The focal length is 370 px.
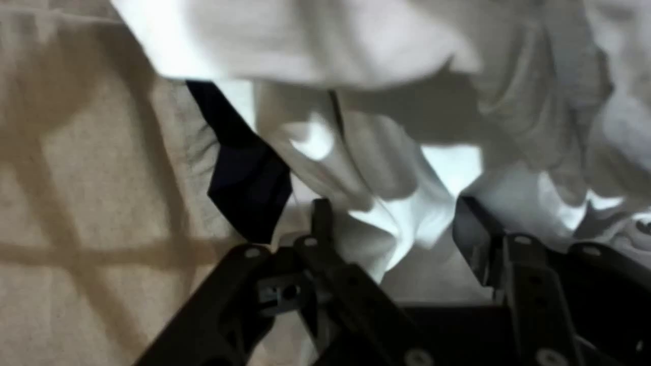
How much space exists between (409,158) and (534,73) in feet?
0.176

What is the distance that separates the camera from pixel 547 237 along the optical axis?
0.137 meters

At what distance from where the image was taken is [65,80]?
143 millimetres

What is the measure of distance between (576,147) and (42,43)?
0.655 ft

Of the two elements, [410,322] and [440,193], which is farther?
[440,193]

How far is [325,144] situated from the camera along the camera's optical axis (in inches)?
5.73

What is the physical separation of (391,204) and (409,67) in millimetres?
54

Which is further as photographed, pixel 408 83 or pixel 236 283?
pixel 408 83

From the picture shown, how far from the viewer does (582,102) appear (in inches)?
5.37

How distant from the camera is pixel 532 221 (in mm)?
140

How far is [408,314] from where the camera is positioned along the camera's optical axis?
9.0 cm

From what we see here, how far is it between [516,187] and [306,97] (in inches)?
3.52

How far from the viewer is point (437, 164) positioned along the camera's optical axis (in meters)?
0.155

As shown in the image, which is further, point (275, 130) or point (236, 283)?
point (275, 130)

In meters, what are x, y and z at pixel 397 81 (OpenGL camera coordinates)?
(0.026, 0.039, -0.139)

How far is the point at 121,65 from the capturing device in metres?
0.152

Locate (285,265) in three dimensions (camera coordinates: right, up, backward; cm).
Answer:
(-1.4, -2.6, -11.9)

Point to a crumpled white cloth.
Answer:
(326, 40)
